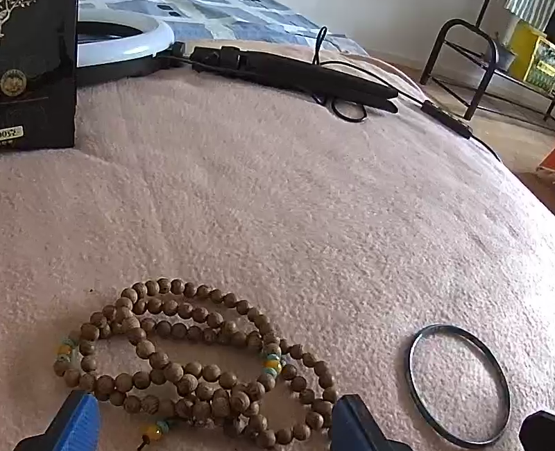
1. Pixel (130, 267) — depth in inches? A rough figure will do.
7 in
2. Give me the depth of pixel (113, 431). (Unit: inches) A rough figure will do.
5 in
3. Is pixel (531, 133) nearer the camera than pixel (325, 10), or is it the reverse?
pixel (325, 10)
4. For this image, is the camera closer to pixel (505, 236) or not, when compared with pixel (401, 404)?
nope
5. Using depth, how far is pixel (406, 218) from pixel (113, 431) in inches? A rough figure will do.
9 in
6. Please tell me the depth of pixel (406, 218) as seen from the camera. (Unit: inches) A rough figure will do.
11 in
